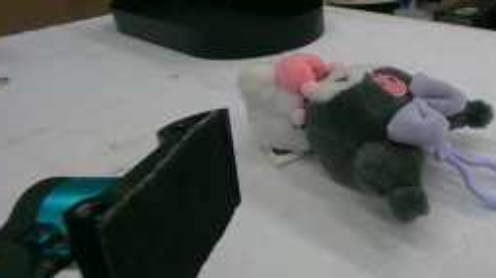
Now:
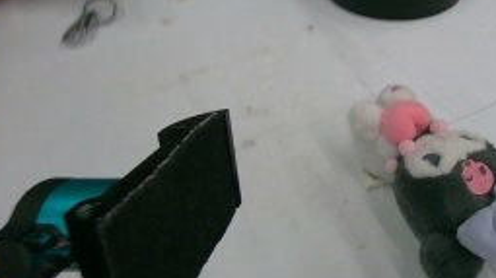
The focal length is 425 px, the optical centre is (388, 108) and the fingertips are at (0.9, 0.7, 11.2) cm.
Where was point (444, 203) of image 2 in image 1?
[366, 108]
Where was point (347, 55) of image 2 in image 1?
[222, 85]
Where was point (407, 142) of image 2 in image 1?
[309, 83]
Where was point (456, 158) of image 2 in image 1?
[362, 73]
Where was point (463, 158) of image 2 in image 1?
[370, 72]
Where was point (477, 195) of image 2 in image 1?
[395, 95]
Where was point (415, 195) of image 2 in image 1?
[332, 117]
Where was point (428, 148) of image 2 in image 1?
[333, 78]
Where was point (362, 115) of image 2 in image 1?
[254, 73]
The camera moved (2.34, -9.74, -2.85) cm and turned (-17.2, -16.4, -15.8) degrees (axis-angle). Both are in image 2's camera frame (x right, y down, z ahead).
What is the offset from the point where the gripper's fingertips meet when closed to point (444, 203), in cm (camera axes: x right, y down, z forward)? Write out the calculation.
Match in image 1: (366, 108)
Lens distortion: small
With the camera's turn undone = (366, 108) rotated by (17.2, 16.4, 15.8) degrees = (510, -13)
Disparity in y = -13 - 203 = -216 px
Pixels from centre = -13 - 108 = -121 px
Depth = (focal length * move down - pixels from centre * move ahead) / disparity = (425 * (-9.74) - (-121) * (-2.85)) / (-216) = (-4139.5 - 344.85) / (-216) = -4484.35 / (-216) = 20.8 cm
Right of the camera = (x - centre x) * depth / focal length = (444 - 388) * 20.8 / 425 = 2.7 cm
Down from the camera = (y - centre y) * depth / focal length = (203 - 108) * 20.8 / 425 = 4.6 cm
From the fingertips = (right, down, depth) - fingertips = (2.7, 4.6, 20.8) - (0.9, 0.7, 11.2) = (1.8, 3.9, 9.6) cm
Between the fingers? no
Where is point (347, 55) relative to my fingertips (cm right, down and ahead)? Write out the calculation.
Match in image 1: (222, 85)
Lens distortion: small
With the camera's turn undone = (222, 85) rotated by (17.2, 16.4, 15.8) degrees = (374, -72)
Disparity in y = -72 - 55 = -127 px
Pixels from centre = -72 - 108 = -180 px
Depth = (focal length * move down - pixels from centre * move ahead) / disparity = (425 * (-9.74) - (-180) * (-2.85)) / (-127) = (-4139.5 - 513) / (-127) = -4652.5 / (-127) = 36.6 cm
Right of the camera = (x - centre x) * depth / focal length = (347 - 388) * 36.6 / 425 = -3.5 cm
Down from the camera = (y - centre y) * depth / focal length = (55 - 108) * 36.6 / 425 = -4.6 cm
From the fingertips = (right, down, depth) - fingertips = (-3.5, -4.6, 36.6) - (0.9, 0.7, 11.2) = (-4.4, -5.3, 25.4) cm
Between the fingers? no
